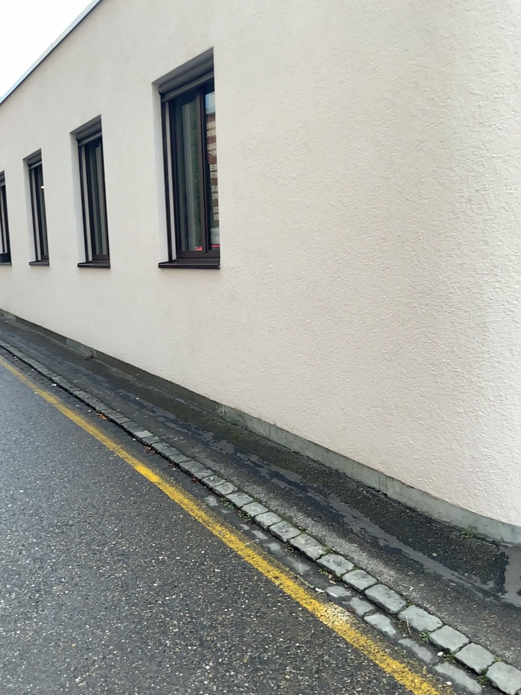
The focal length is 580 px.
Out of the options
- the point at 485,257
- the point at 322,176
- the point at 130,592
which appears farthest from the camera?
the point at 322,176

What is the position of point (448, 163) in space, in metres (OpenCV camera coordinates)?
(0.97, -0.91, 2.96)

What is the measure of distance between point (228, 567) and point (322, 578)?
475 mm

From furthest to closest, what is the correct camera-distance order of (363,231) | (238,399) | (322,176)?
(238,399) → (322,176) → (363,231)

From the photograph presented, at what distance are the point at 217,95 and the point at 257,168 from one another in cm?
83

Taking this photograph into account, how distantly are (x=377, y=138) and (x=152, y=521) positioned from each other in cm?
255

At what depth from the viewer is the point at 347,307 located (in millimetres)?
3637

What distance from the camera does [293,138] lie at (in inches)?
153

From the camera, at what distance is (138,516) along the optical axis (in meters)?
3.41

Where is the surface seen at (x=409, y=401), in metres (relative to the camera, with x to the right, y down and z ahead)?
(0.87, 0.36, 3.33)

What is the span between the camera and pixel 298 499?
141 inches

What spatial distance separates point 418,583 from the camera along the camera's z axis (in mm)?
2756

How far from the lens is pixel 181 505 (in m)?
3.59

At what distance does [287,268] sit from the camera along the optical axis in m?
4.09

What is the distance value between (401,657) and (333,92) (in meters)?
3.03

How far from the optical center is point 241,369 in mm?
4699

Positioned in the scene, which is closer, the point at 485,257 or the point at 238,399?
the point at 485,257

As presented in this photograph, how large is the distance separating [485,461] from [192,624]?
168cm

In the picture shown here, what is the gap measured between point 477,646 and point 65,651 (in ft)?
5.39

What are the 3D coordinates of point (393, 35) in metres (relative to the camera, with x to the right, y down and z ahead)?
(0.73, -1.65, 3.12)

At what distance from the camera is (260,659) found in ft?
7.35

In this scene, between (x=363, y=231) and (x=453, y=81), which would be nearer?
(x=453, y=81)

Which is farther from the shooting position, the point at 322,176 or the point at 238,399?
the point at 238,399
